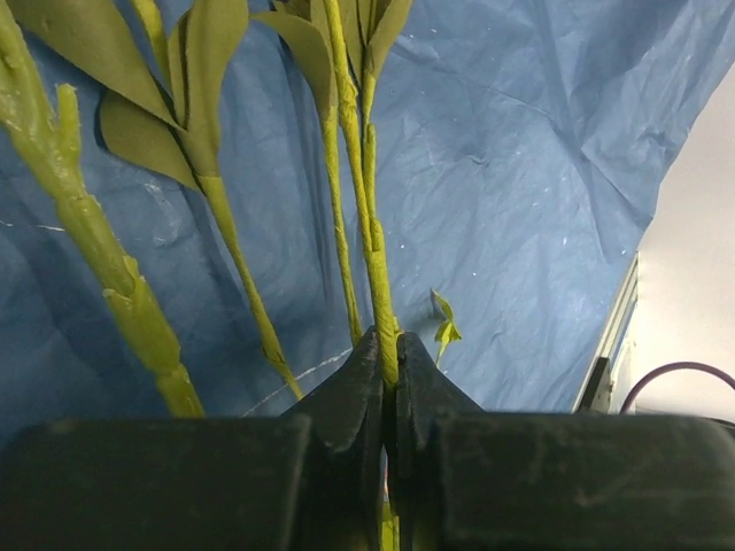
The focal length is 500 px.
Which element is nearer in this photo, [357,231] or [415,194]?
[357,231]

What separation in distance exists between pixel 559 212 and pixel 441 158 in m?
0.080

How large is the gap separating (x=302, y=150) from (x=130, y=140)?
2.06 inches

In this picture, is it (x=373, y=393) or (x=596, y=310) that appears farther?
(x=596, y=310)

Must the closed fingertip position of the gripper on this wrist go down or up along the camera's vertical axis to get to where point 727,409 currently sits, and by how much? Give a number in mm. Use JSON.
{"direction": "down", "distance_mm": 169}

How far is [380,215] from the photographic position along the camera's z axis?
0.171 meters

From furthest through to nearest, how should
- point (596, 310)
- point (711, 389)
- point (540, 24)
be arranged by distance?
1. point (711, 389)
2. point (596, 310)
3. point (540, 24)

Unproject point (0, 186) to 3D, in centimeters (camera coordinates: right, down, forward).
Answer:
(-6.1, -1.5, 8.6)

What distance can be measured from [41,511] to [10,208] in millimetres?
74

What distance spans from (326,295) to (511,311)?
4.45 inches

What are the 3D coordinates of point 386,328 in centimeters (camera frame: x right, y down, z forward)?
(0.5, 1.4, 13.0)

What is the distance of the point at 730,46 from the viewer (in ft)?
0.802

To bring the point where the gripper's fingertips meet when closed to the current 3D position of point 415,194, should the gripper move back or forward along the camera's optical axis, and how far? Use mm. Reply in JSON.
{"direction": "forward", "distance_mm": 32}

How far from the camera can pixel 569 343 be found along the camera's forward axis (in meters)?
0.264

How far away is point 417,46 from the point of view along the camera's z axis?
173mm

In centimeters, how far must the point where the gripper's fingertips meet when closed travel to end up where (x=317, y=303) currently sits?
2.4

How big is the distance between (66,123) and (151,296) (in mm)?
31

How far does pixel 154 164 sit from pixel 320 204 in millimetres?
56

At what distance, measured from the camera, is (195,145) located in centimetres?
10.2

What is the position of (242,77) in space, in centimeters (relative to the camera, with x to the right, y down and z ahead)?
(-3.0, -4.9, 12.3)

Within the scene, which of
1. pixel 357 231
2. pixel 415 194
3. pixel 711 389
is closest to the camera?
pixel 357 231

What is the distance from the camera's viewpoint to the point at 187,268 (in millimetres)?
116

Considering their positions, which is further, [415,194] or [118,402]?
[415,194]

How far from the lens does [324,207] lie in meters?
0.151

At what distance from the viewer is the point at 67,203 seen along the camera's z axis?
7.9cm

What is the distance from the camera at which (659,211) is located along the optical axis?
0.602 metres

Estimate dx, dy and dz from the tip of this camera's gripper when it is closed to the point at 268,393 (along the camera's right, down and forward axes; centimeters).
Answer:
(-3.4, 1.4, -1.0)
